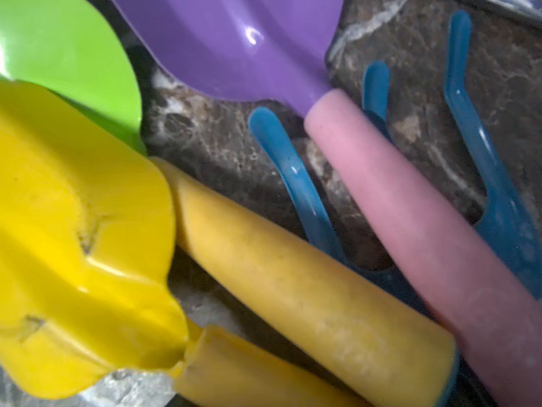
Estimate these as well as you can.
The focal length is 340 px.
How far should the hand move laterally to line up with the yellow scoop at (25,214) (mm)?
Answer:
75 millimetres left
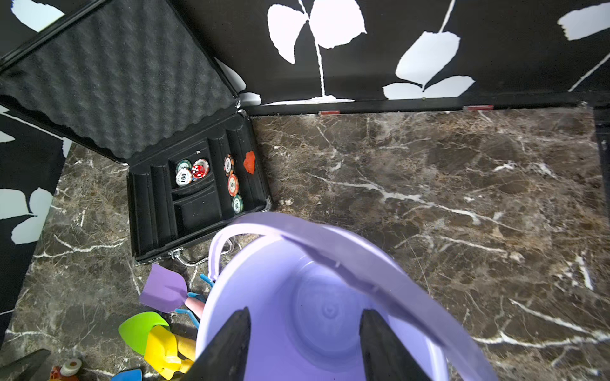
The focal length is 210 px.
How far should the hand move laterally to line up with the yellow spade at (164,344) (mm)?
Answer:
241 millimetres left
